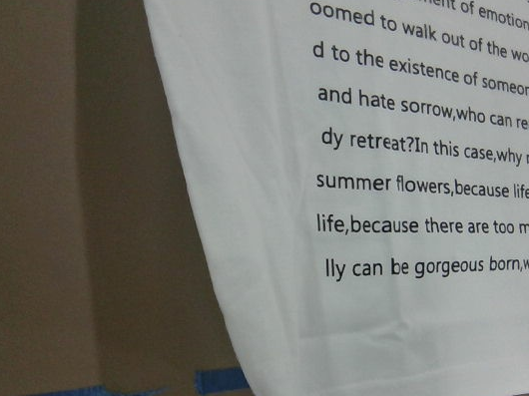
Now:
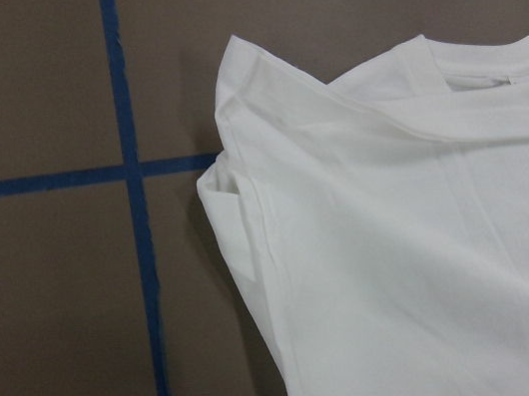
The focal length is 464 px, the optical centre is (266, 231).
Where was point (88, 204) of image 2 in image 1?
out of view
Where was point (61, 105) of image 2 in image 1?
out of view
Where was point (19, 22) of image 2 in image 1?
out of view
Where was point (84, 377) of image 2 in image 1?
out of view
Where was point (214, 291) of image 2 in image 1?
out of view
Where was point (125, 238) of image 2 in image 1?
out of view
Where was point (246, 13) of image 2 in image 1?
out of view
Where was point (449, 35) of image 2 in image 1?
out of view
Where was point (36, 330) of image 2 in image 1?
out of view
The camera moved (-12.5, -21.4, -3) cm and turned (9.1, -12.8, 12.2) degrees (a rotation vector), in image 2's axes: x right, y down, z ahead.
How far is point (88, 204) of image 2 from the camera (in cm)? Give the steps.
In image 1: out of view, so can't triangulate
Depth by eye ≈ 27.0 cm
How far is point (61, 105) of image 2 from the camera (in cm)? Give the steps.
In image 1: out of view, so can't triangulate
Depth by eye ≈ 28.4 cm
